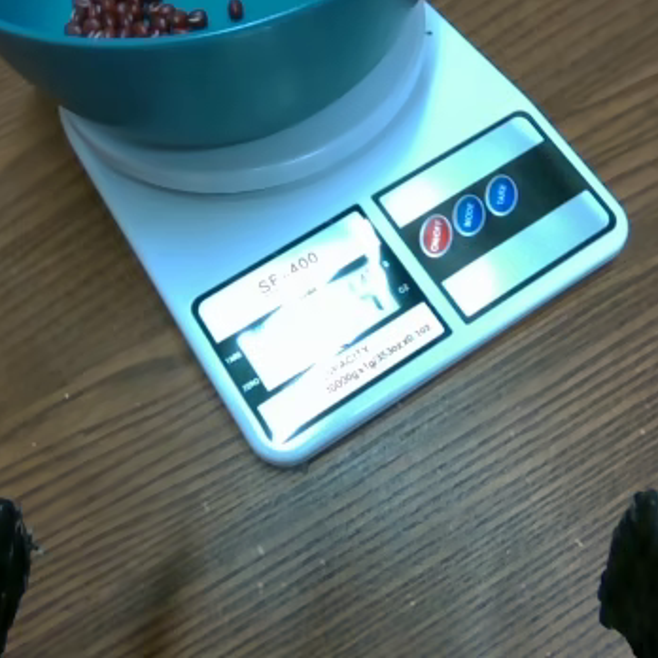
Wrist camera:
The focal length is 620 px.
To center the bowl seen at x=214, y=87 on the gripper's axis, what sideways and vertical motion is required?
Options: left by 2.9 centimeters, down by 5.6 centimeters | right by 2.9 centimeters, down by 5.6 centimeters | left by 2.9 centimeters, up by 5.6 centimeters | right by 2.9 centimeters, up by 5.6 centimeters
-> left by 2.9 centimeters, up by 5.6 centimeters
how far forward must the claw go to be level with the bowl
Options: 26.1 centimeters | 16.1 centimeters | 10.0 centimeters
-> 10.0 centimeters
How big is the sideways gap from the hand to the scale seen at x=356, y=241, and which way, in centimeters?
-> right by 1.0 centimeters
